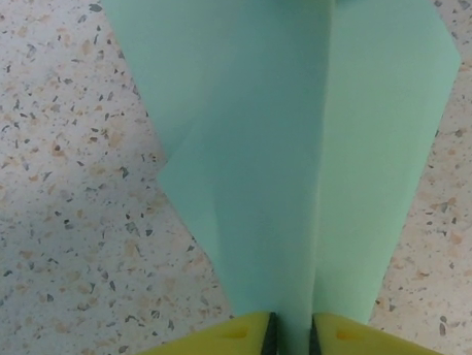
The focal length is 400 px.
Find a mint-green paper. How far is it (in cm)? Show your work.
Position in the image: (294, 97)
Edges: (166, 191), (447, 95)
Apparent span = sqrt((447 - 166)^2 + (191 - 95)^2) = 297 px
Actual span ≈ 9.0 cm
Distance = focal length * actual span / apparent span = 400 * 9.0 / 297 = 12.1 cm
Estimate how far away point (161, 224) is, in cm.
12.3
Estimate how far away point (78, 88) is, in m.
0.135
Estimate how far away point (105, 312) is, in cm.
12.0
